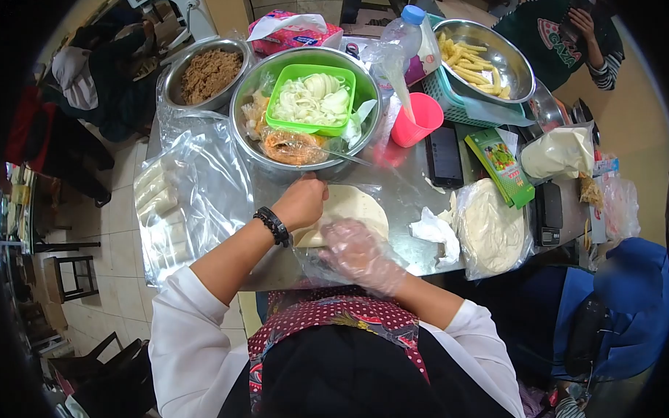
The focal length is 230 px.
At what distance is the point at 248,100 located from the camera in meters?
0.385

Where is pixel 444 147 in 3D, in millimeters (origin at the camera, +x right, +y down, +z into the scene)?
(236, -136, 430)

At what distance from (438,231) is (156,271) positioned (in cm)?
55.3

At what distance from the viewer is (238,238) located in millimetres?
280

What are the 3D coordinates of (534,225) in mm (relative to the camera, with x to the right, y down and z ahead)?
(521, 34, 411)

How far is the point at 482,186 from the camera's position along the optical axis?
1.313 feet

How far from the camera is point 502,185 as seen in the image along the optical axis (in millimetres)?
381

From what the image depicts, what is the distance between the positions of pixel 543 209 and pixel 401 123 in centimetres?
43.2

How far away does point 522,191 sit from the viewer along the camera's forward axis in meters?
0.365

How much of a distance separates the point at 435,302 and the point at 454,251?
0.393 feet

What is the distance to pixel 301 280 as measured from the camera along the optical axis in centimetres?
38.4

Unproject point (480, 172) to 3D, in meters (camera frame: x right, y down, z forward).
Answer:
(0.340, -0.091, 0.441)

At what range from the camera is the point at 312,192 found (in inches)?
13.25

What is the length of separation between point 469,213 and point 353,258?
0.260m

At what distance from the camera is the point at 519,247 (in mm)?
394

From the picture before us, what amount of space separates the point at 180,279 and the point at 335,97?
1.290 feet

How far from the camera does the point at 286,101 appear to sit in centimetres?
37.1

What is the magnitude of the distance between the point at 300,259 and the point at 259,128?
242 millimetres
